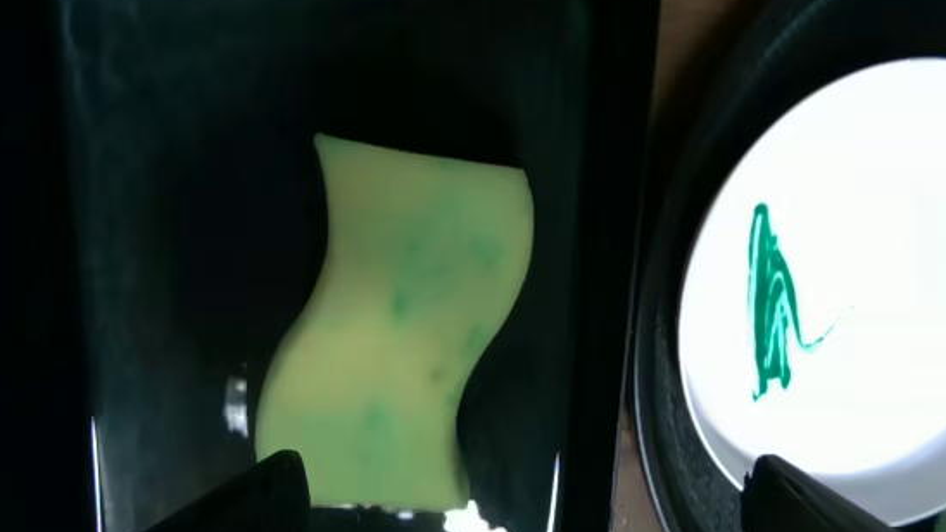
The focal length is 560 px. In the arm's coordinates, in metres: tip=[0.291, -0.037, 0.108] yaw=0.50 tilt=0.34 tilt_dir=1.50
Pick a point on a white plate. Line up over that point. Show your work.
White plate: at (908, 173)
Spot straight below the gripper: (472, 346)
Error right in the picture ~ 0.179 m
Error up in the picture ~ 0.058 m
Picture right, in the arm's axes = (cos(yaw), sin(yaw)) = (cos(0.50), sin(0.50)) = (0.878, 0.479)
Picture up, in the arm's axes = (-sin(yaw), cos(yaw)) = (-0.479, 0.878)
Move = error right * picture right + error up * picture up = 0.179 * (0.878, 0.479) + 0.058 * (-0.479, 0.878) = (0.129, 0.137) m
Goal = tip + move = (0.291, -0.037) + (0.129, 0.137) = (0.420, 0.100) m
Length of the move = sqrt(0.129**2 + 0.137**2) = 0.188 m
Lined up before moving (within 0.02 m)? 0.188 >= 0.02, so no
